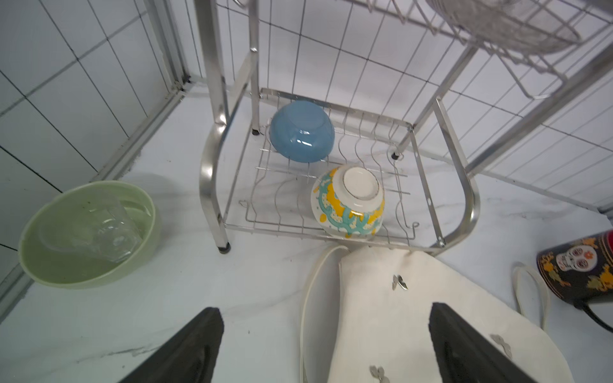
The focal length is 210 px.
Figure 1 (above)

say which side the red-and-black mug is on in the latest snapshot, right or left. right
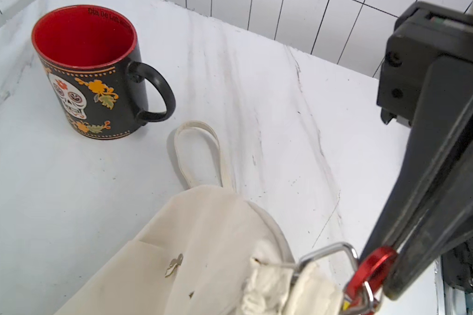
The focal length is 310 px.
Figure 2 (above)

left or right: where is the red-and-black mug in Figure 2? left
